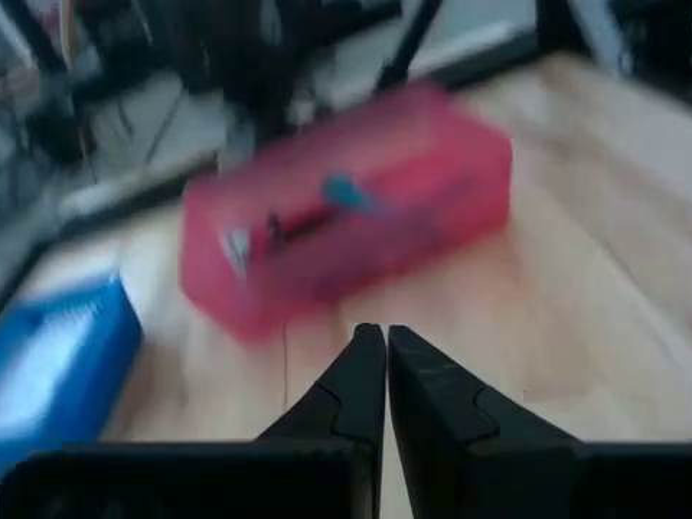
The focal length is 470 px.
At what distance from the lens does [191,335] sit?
14.72 inches

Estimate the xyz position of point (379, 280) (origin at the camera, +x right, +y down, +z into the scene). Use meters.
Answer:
(0.025, 0.015, 0.346)

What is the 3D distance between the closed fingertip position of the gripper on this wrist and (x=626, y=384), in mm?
179

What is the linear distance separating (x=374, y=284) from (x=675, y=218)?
0.651ft

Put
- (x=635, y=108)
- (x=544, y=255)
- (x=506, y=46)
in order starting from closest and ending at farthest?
(x=544, y=255) → (x=635, y=108) → (x=506, y=46)

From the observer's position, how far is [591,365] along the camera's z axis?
0.241 metres

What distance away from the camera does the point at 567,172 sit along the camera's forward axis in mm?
363

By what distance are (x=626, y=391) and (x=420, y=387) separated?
0.654 feet

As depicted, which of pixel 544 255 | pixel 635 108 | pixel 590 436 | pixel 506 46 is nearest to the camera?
pixel 590 436

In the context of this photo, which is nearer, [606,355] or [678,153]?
[606,355]

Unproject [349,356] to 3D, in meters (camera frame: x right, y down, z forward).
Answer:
(0.001, 0.018, 0.086)

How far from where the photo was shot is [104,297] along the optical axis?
358mm

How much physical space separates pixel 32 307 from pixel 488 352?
394 millimetres

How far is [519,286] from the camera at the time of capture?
0.296 m

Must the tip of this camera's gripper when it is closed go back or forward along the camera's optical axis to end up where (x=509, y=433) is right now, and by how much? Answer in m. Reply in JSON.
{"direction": "back", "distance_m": 0.050}

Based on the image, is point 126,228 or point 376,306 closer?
point 376,306

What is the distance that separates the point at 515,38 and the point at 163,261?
0.484m

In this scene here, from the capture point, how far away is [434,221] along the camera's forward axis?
0.335m

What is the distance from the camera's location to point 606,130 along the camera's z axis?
384 millimetres

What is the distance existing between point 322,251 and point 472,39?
0.439m

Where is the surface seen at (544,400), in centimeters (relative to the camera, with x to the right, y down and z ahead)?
(10.1, 7.1, 23.6)

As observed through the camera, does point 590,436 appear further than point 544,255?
No

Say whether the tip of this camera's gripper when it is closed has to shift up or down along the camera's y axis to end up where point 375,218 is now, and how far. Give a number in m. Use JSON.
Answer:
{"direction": "up", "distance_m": 0.048}

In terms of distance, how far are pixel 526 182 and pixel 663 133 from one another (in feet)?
0.351

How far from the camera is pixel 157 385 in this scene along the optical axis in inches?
13.51

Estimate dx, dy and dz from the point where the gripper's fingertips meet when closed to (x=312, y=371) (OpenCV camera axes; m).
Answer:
(-0.032, 0.053, 0.195)

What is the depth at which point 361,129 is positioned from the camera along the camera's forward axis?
440 mm
